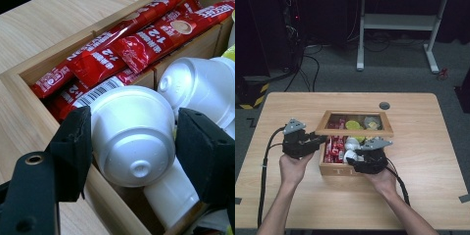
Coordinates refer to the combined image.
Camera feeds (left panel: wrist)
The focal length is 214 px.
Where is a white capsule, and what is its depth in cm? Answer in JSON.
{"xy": [130, 140], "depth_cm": 8.2}
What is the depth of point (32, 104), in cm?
13.1
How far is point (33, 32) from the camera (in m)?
0.329
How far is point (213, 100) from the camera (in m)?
0.114
